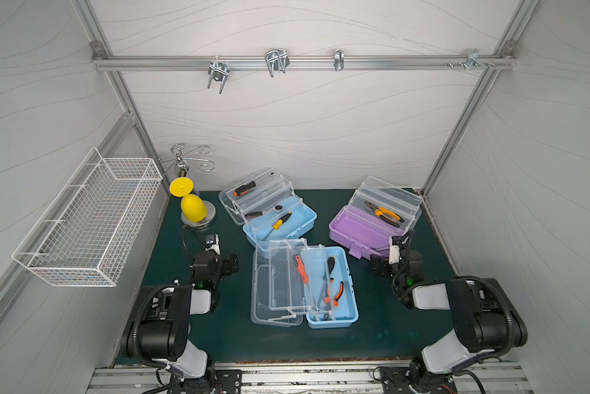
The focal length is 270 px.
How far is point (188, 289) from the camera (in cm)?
51.4
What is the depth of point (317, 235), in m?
1.084
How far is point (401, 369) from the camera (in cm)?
77.2
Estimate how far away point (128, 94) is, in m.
0.900
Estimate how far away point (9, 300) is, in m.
0.510
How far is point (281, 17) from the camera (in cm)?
74.7
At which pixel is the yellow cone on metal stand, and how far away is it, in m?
(196, 213), 0.971 m
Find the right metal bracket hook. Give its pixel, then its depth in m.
(473, 59), 0.785 m
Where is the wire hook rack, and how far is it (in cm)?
(179, 160), 91.7 cm
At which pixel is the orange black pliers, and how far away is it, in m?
(387, 216), 1.058 m
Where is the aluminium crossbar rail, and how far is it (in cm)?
(100, 62), 77.8 cm
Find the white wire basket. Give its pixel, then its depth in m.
(94, 231), 0.700 m
